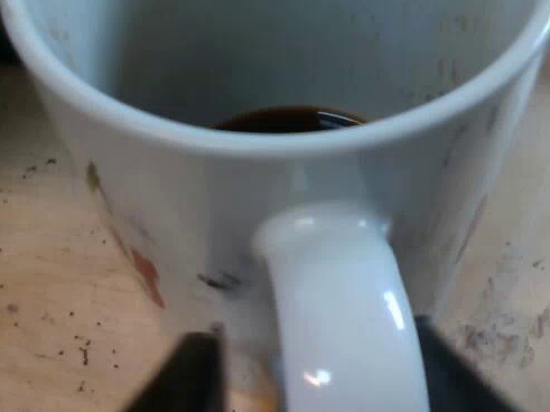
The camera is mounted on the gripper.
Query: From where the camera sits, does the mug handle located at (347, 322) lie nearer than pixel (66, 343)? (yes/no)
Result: Yes.
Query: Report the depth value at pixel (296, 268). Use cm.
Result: 9.1 centimetres.
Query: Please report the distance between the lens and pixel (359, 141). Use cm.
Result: 8.7 centimetres.
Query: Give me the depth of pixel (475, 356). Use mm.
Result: 167 millimetres.
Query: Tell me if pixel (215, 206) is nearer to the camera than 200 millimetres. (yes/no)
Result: Yes.
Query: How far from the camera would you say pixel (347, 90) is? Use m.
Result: 0.170 metres.
